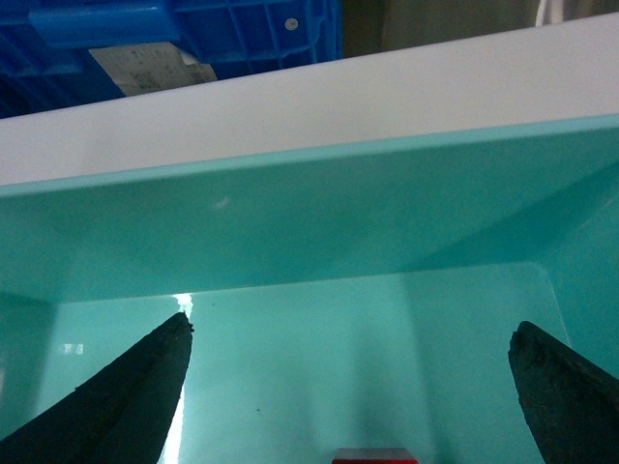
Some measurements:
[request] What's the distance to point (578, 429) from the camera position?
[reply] 7.7 centimetres.
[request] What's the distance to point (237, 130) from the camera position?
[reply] 25.5 centimetres.
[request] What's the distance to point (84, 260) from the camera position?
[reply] 16.4 centimetres.
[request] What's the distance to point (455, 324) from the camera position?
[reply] 18.7 centimetres.
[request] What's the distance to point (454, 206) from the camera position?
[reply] 14.1 centimetres.
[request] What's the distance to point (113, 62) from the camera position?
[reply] 32.8 centimetres.
